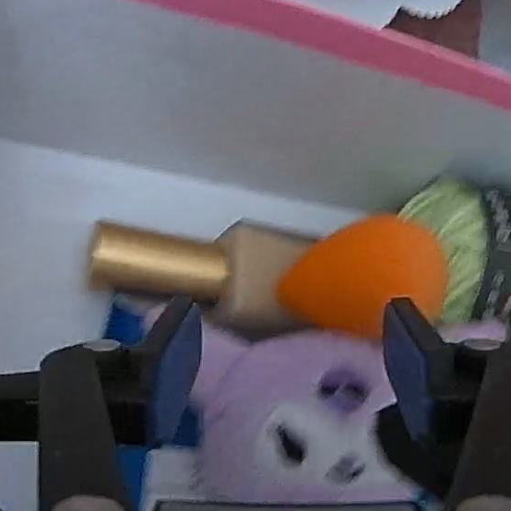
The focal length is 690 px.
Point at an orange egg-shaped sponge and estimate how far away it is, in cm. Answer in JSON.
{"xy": [342, 282], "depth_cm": 20.9}
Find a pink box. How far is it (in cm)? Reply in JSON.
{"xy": [60, 82], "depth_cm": 20.7}
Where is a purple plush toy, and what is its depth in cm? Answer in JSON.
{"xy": [286, 407], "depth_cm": 19.0}
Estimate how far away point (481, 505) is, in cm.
6.1
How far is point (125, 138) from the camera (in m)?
0.238
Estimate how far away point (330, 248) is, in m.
0.214
